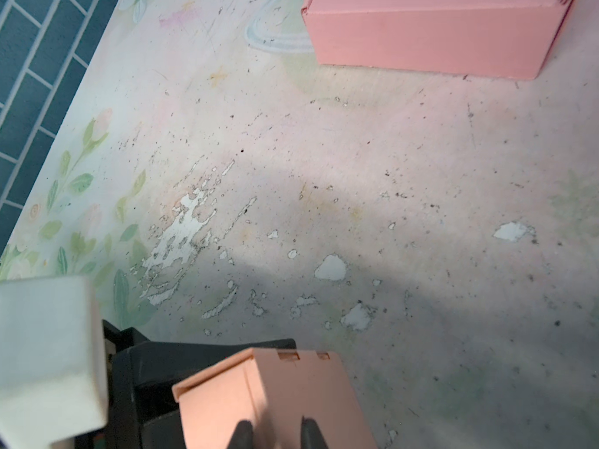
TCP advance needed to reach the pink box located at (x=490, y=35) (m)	0.137
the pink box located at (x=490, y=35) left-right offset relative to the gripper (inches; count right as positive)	+4.8
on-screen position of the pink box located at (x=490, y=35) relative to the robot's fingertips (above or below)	above
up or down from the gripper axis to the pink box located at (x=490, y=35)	up
